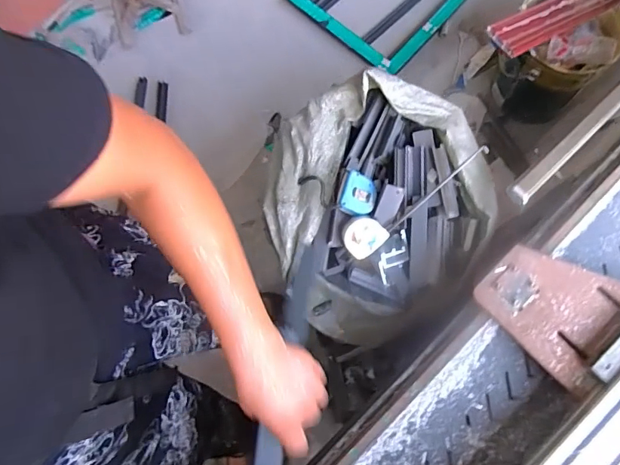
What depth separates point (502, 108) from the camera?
4.686 feet

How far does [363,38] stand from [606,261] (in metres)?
1.173

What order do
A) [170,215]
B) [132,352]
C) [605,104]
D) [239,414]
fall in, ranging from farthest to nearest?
[239,414], [605,104], [132,352], [170,215]

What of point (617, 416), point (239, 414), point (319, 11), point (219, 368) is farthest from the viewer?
point (319, 11)

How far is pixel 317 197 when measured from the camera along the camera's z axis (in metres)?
0.805

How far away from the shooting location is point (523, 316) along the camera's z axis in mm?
621

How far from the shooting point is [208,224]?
1.339ft

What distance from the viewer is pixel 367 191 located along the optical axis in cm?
77.1

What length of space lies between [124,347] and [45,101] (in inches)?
12.02

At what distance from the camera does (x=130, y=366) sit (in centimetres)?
49.7

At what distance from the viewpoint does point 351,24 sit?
5.251 ft

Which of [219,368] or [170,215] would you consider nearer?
[170,215]

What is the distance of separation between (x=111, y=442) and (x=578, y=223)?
721 mm

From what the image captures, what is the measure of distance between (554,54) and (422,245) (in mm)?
783

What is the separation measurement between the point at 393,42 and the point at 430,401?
1288 millimetres

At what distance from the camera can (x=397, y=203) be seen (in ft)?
2.484

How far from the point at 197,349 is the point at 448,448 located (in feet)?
1.259

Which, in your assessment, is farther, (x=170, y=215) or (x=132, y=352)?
(x=132, y=352)

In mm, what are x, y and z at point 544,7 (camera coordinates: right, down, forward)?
(579, -556, 1040)

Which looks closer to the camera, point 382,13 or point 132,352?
point 132,352

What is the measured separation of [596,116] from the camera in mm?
728

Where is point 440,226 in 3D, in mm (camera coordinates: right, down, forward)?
(238, -12, 786)

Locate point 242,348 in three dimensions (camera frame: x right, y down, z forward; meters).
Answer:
(-0.060, 0.106, 0.426)
